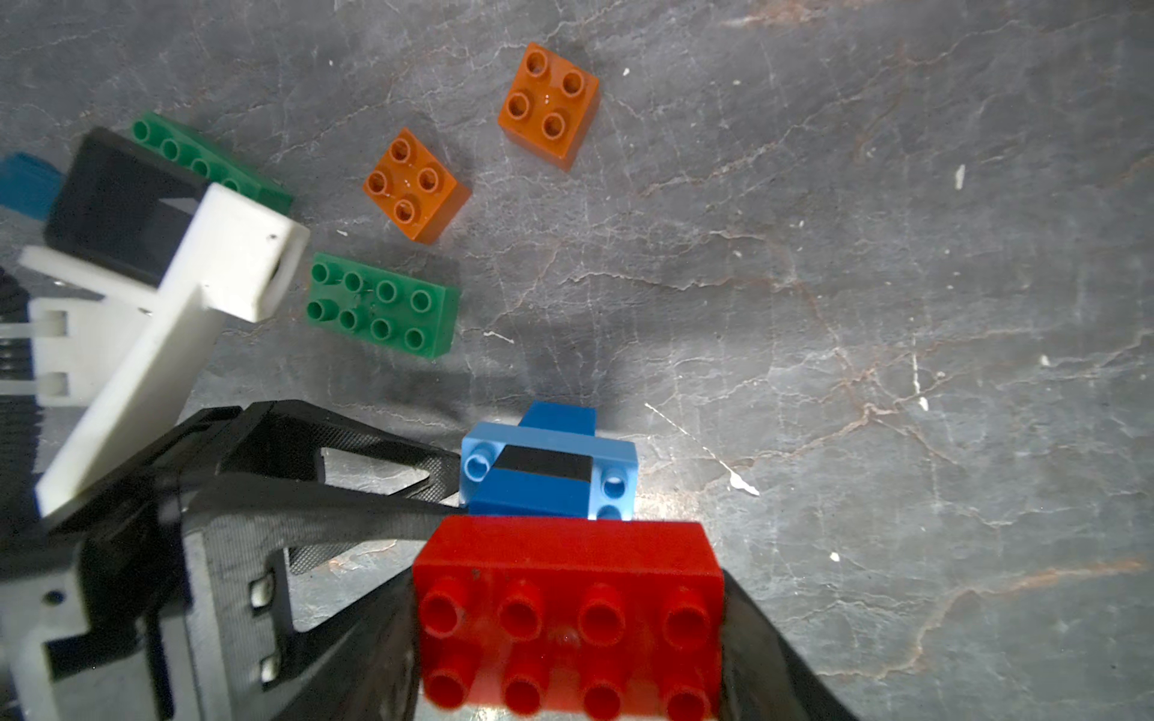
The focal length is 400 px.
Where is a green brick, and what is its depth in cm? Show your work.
Position in the image: (398, 311)
Endpoints: (371, 342), (390, 271)
Size in pixels = sqrt((390 - 371)^2 + (342 - 271)^2) = 73 px
Actual size ≈ 3.1 cm
Depth = focal length * actual size / size in pixels = 400 * 3.1 / 73 = 17.0 cm
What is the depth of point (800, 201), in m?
0.175
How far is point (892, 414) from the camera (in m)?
0.183
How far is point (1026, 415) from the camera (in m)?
0.176
